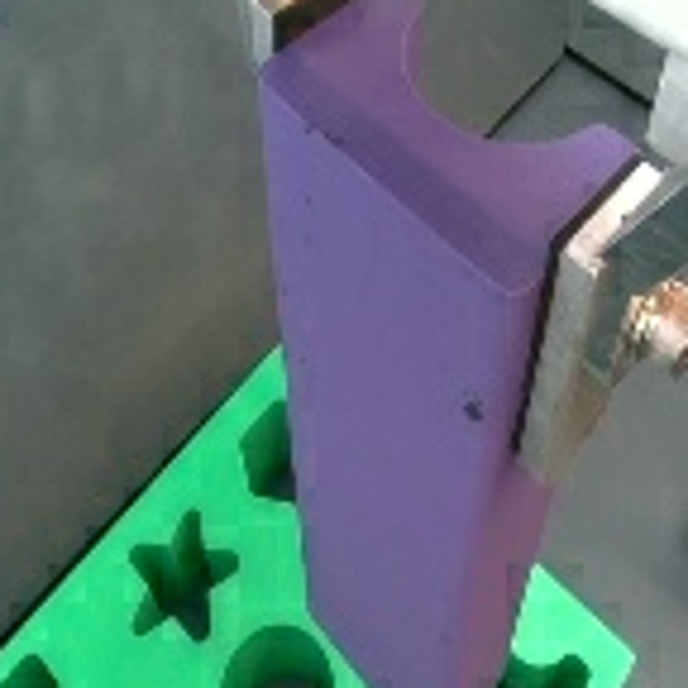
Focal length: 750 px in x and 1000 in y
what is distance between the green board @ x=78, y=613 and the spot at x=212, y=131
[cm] 22.8
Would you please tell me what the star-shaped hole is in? The green board.
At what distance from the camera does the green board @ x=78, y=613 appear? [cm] 35.4
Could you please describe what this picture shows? A gripper's metal jaws hold a tall purple block with a curved notch in its top, above a green board with shaped holes, including a star, on a grey surface.
